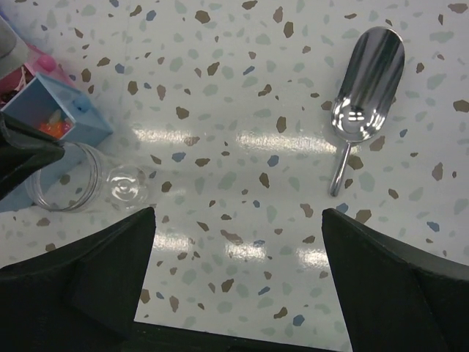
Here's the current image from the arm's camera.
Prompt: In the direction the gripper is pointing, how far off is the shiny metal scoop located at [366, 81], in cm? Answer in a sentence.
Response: Along the gripper's pointing direction, the shiny metal scoop located at [366, 81] lies ahead of the fingertips by 18.6 centimeters.

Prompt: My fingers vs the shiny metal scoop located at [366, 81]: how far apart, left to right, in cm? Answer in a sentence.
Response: Laterally, the shiny metal scoop located at [366, 81] lies away from the gripper tips by 13.1 centimeters right.

